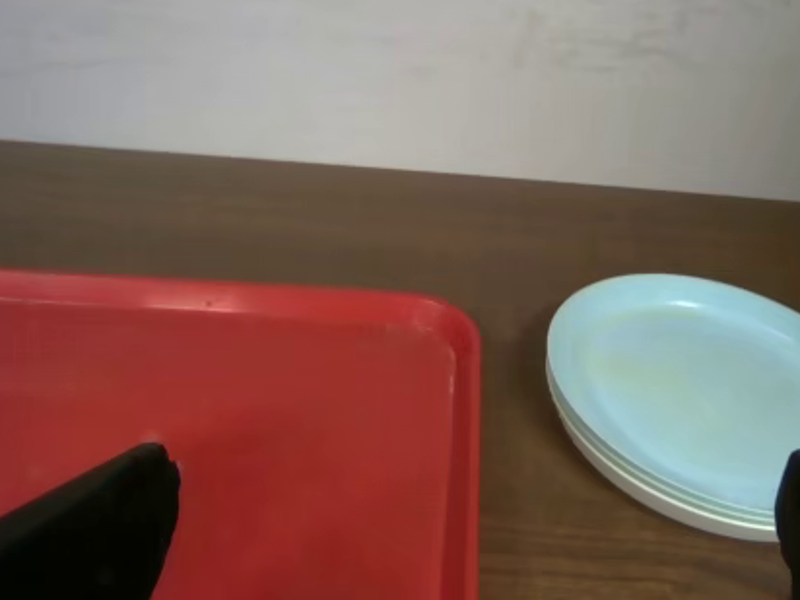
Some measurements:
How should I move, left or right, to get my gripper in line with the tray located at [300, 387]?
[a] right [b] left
[b] left
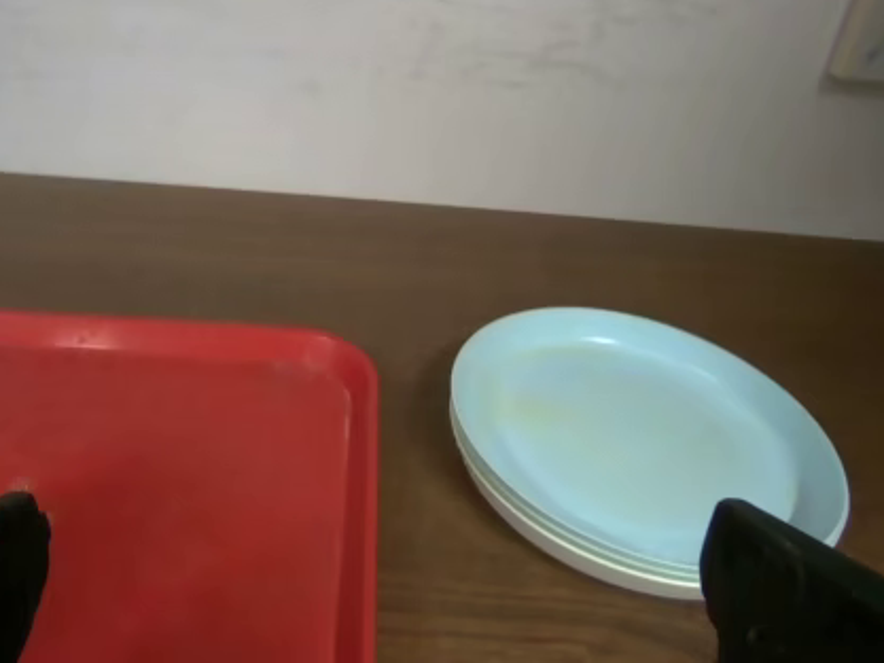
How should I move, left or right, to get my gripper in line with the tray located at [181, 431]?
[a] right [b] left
[b] left
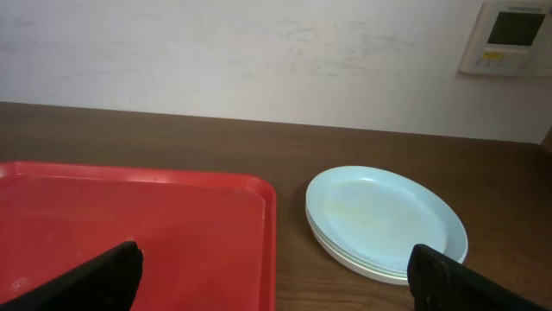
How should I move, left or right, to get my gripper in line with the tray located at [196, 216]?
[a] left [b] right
[a] left
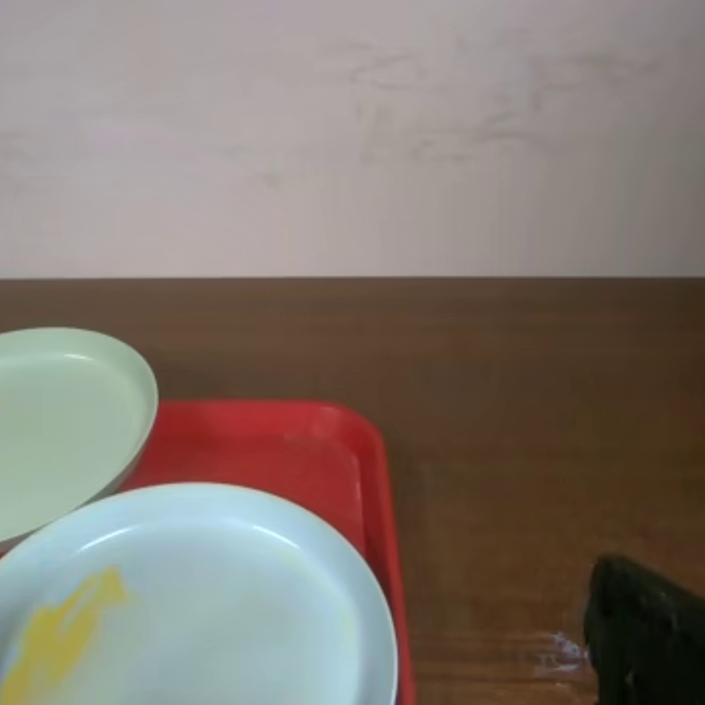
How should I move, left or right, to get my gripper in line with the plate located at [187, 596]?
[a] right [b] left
[b] left
